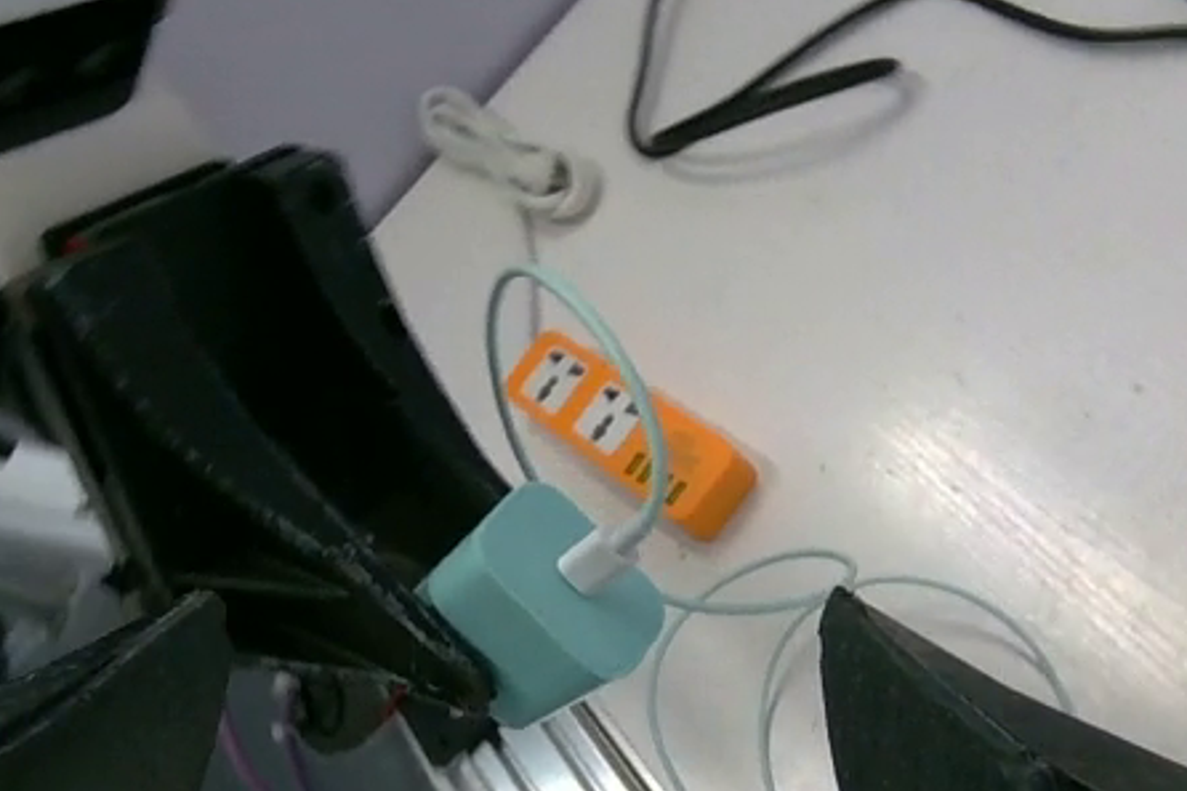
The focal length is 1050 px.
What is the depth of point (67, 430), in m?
0.231
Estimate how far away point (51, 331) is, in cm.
20.9
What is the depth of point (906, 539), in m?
0.485
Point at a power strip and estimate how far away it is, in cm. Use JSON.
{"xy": [568, 384], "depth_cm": 58.9}
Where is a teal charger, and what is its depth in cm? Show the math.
Location: (554, 640)
Edge pixels: (465, 541), (606, 683)
Size in the image = sqrt((606 - 465)**2 + (683 - 541)**2) = 200 px
Actual size ~ 4.0 cm
Depth = focal length * actual size / size in the image = 1050 * 4.0 / 200 = 21.0 cm
